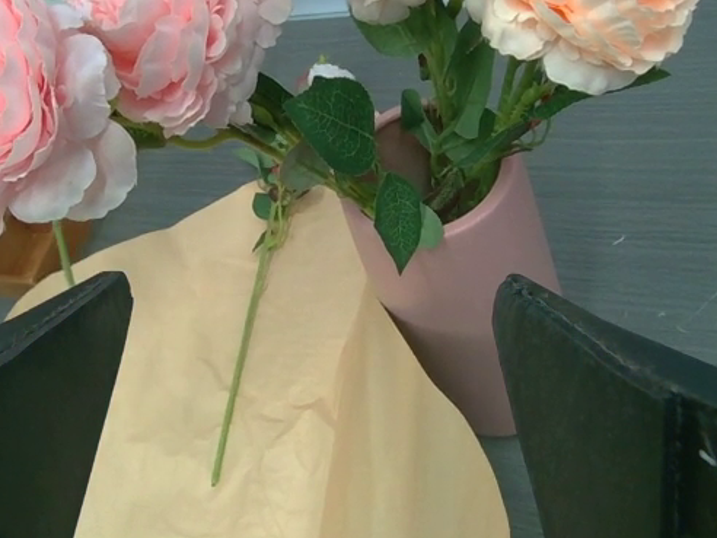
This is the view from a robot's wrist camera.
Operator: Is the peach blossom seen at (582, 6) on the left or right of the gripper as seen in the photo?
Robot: Right.
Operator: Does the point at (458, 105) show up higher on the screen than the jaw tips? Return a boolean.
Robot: True.
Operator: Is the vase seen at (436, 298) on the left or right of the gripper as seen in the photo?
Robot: Right.
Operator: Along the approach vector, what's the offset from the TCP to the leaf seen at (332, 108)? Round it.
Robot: Roughly 10 centimeters.
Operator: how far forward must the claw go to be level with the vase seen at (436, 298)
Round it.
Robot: Roughly 9 centimeters.
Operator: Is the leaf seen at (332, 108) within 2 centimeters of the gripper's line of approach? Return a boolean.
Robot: False
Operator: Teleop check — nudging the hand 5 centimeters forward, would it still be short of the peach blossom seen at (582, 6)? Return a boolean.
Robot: True
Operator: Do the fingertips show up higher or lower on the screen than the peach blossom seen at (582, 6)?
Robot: Lower.
